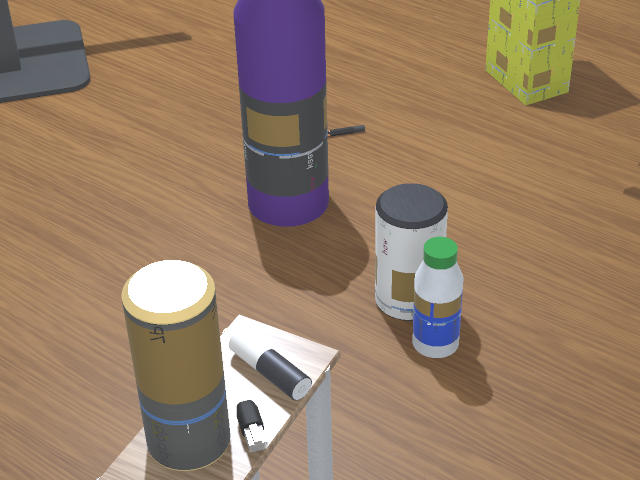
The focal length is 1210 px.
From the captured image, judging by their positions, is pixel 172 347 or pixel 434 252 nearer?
pixel 172 347

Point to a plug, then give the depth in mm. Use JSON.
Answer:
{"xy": [251, 425], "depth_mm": 767}

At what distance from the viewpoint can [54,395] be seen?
1.10 metres

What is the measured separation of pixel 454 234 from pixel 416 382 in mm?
217

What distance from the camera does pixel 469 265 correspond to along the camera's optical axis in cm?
122.8

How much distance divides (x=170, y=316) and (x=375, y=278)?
514 millimetres

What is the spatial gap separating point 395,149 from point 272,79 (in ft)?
0.85

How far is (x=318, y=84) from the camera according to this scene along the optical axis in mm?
1194

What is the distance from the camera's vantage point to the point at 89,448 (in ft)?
3.46

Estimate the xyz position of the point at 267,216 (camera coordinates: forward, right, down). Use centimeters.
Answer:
(128.1, -5.5, -2.5)

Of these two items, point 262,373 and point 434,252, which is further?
point 434,252

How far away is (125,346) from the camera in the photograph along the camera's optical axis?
115.0cm

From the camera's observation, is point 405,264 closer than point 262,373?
No

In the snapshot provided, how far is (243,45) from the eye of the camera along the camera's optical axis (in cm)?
116.2

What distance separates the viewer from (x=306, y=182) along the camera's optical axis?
1.25 m

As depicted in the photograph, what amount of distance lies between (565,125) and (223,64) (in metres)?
0.44

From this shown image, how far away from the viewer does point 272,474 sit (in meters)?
1.03

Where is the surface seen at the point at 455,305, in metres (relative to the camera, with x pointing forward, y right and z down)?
(1.093, 0.122, 0.059)
